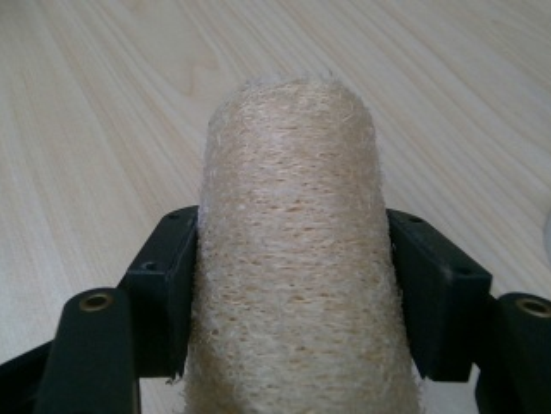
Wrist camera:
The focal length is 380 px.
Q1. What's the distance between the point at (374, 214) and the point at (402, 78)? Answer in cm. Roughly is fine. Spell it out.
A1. Fifteen centimetres.

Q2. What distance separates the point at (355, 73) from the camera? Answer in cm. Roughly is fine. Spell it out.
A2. Twenty-one centimetres.

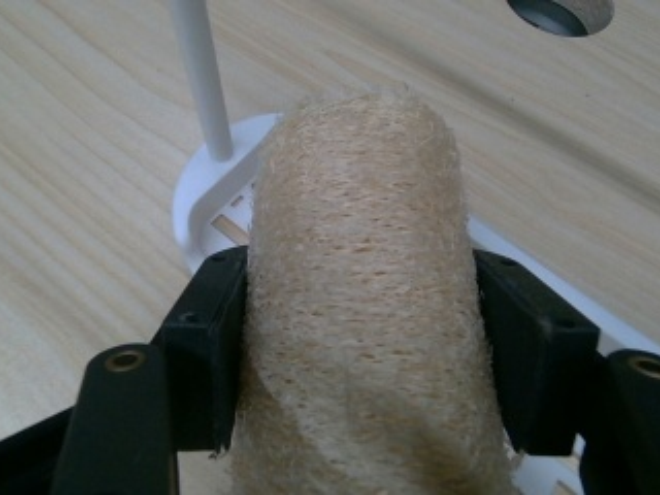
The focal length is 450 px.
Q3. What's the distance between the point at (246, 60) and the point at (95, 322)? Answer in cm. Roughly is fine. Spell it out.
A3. Eleven centimetres.

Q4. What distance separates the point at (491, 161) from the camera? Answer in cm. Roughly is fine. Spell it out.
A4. Sixteen centimetres.

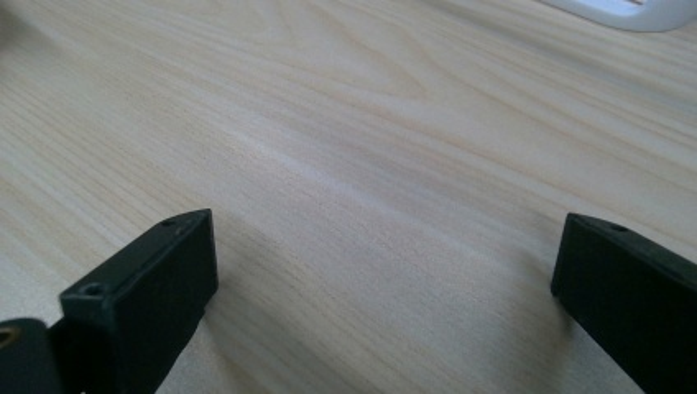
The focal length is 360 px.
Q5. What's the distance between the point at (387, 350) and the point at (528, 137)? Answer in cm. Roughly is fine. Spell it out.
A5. Eight centimetres.

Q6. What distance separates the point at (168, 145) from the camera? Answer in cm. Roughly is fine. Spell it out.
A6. Twelve centimetres.

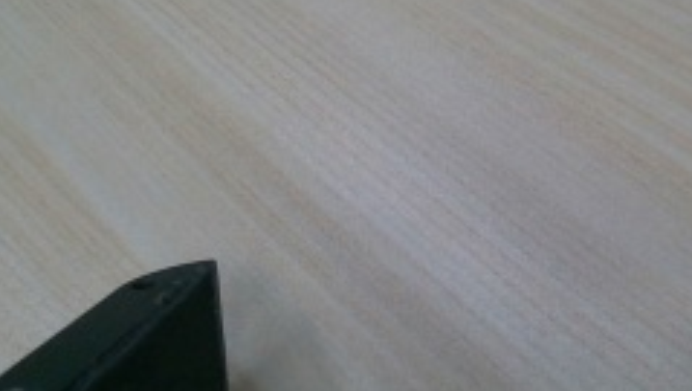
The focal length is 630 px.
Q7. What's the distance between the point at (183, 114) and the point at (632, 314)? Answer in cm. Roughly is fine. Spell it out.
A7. Nine centimetres.

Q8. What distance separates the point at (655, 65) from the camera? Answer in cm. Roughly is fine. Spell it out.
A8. Twelve centimetres.

